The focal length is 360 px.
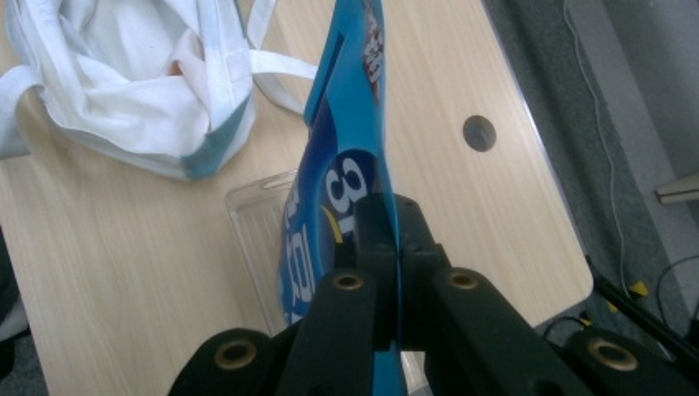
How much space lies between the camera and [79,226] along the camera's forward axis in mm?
337

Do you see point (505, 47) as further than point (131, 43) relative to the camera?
Yes

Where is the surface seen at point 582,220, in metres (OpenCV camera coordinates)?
(0.843, 0.081, 1.283)

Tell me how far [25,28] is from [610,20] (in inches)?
73.81

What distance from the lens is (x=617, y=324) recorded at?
1.245 metres

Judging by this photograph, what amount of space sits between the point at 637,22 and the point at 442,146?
5.457 feet

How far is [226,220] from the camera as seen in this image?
371 mm

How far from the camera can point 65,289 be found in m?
0.326

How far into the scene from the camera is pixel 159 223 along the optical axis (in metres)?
0.355

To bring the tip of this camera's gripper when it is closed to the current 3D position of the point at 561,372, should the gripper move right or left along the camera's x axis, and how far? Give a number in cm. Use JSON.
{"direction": "right", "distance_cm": 2.1}

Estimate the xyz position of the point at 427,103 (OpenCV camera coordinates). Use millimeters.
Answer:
(99, -119, 449)

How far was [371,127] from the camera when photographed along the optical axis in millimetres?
102

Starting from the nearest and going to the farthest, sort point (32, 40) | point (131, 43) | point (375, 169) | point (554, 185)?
1. point (375, 169)
2. point (32, 40)
3. point (131, 43)
4. point (554, 185)

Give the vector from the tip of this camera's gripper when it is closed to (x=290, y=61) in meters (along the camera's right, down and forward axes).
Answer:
(-0.063, -0.133, 0.220)

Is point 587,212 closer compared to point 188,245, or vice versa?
point 188,245

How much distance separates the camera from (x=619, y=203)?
4.391ft

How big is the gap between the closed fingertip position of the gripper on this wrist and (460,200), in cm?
35.3

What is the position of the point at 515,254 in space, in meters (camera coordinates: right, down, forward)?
(0.209, 0.072, 0.448)

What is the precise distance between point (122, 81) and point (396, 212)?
0.314 meters

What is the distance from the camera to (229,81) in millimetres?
335

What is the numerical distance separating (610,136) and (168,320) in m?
1.607

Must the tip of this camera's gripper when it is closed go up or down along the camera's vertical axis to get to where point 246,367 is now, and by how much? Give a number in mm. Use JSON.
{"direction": "down", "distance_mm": 19}

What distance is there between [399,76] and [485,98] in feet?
0.399

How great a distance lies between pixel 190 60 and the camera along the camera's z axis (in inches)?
12.64

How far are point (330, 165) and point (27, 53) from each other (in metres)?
0.304

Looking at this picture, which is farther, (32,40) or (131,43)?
(131,43)

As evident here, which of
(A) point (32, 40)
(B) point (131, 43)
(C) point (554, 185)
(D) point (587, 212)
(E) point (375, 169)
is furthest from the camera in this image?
(D) point (587, 212)
